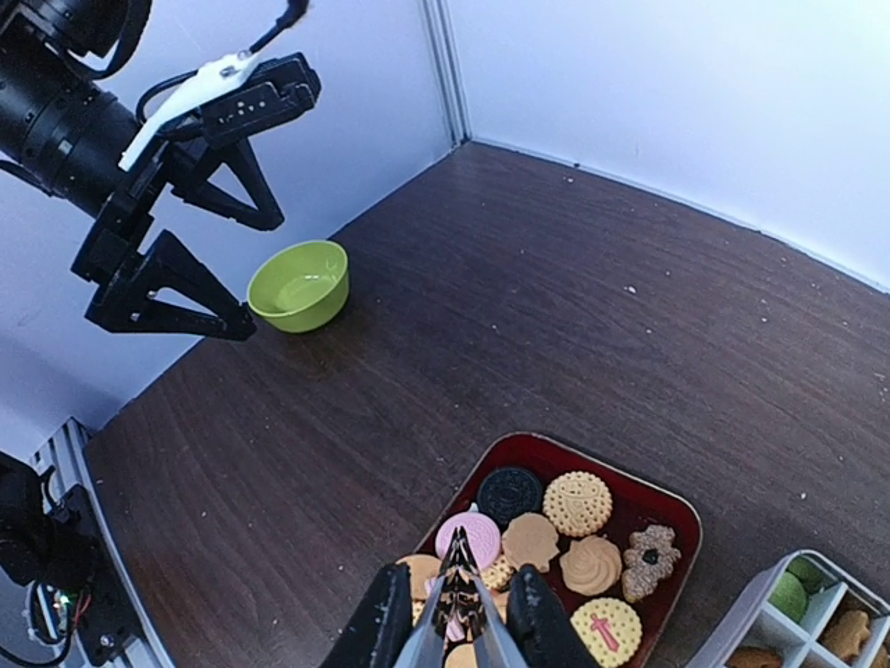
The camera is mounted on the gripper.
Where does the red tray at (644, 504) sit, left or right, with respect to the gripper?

Right

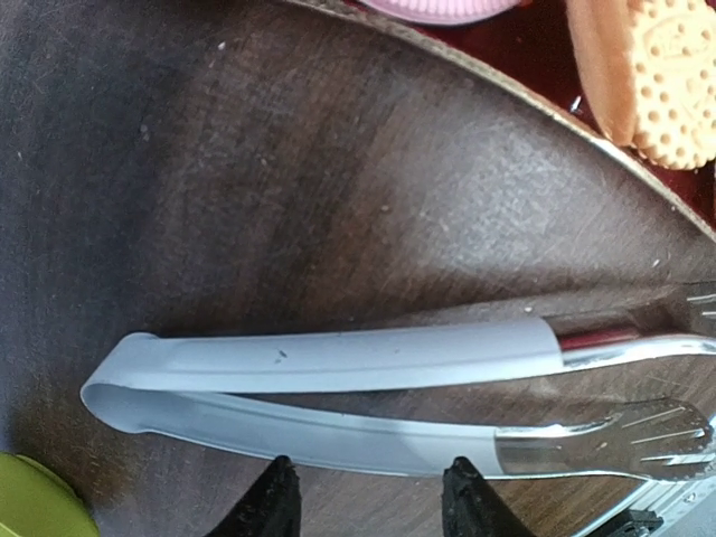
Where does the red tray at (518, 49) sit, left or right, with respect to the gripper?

Right

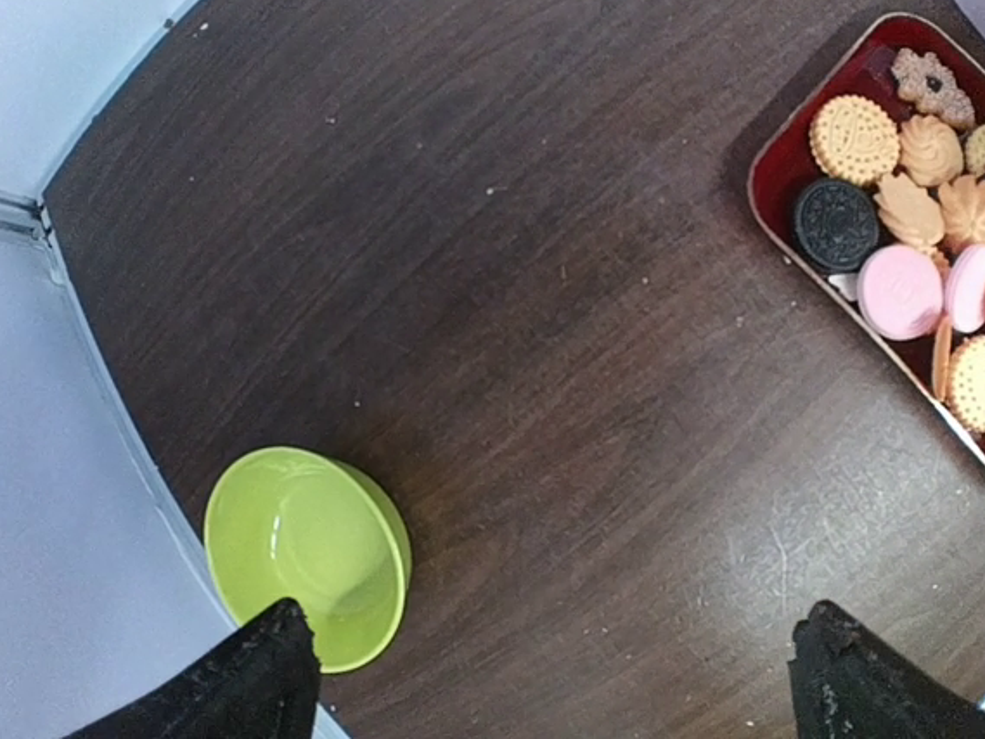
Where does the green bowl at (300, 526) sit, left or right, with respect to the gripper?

Left

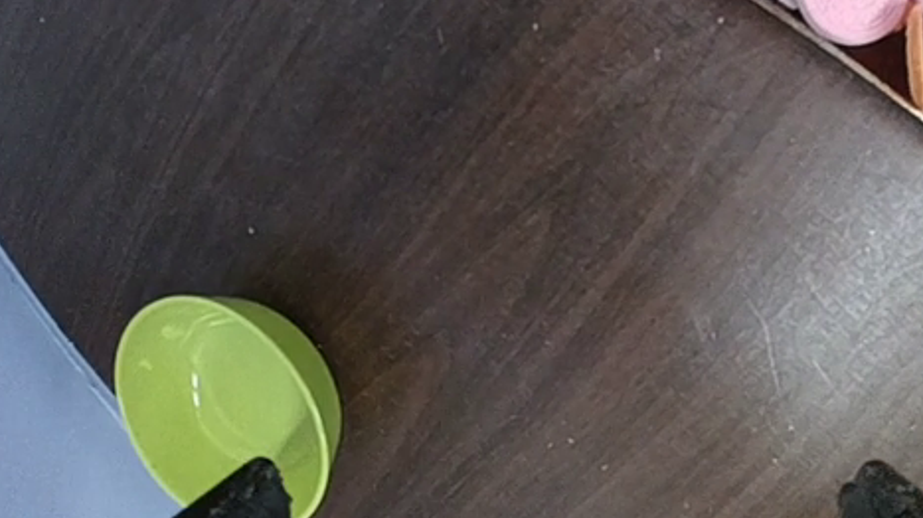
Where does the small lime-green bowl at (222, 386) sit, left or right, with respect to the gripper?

Left

